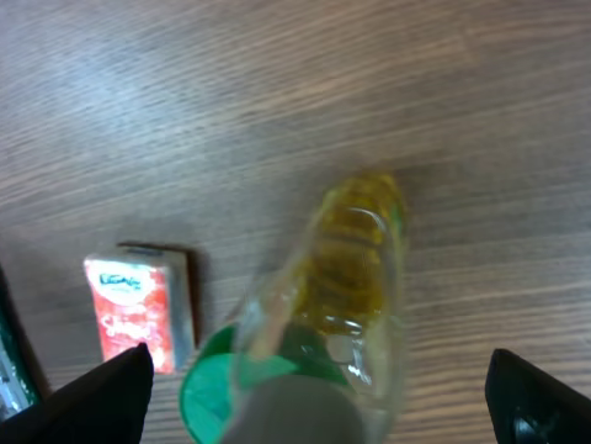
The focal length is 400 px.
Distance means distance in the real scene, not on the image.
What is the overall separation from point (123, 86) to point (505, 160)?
0.205 meters

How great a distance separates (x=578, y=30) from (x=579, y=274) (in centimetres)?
11.6

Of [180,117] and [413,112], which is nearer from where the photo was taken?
[413,112]

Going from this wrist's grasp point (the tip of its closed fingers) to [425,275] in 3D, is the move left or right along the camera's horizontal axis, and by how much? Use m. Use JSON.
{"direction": "right", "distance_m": 0.066}

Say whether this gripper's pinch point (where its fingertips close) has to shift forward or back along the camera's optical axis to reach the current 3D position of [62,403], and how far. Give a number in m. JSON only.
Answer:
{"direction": "back", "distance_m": 0.027}

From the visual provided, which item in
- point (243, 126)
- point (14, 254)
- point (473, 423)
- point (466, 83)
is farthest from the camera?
point (14, 254)

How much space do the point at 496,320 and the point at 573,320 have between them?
38 mm

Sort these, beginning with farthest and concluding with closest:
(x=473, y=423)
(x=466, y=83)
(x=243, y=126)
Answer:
(x=473, y=423) → (x=243, y=126) → (x=466, y=83)

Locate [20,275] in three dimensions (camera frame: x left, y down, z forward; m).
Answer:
(0.193, 0.038, 0.290)

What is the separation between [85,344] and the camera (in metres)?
0.297

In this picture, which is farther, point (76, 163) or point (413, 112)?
point (76, 163)

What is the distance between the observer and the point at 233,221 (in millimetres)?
234

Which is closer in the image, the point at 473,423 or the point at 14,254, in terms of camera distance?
the point at 473,423

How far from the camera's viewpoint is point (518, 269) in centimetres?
20.1

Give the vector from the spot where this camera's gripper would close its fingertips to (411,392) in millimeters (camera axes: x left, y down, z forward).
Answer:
(-66, 70, 146)

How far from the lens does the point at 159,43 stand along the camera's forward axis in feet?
0.696

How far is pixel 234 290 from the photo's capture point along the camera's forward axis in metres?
0.249

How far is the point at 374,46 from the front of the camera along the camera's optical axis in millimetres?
186

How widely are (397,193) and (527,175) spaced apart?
0.063m

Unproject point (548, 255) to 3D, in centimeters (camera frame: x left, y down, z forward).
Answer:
(-12.9, 1.7, 19.5)

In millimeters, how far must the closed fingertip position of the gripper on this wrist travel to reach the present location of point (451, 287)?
143

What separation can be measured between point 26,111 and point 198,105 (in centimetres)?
11.3

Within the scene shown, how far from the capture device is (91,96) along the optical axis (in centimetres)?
23.2

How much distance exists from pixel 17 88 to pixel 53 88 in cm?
2.5

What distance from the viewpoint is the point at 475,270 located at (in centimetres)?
20.7

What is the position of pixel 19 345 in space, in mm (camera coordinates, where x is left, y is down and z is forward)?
(209, 94, 312)

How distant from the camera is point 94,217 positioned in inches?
10.15
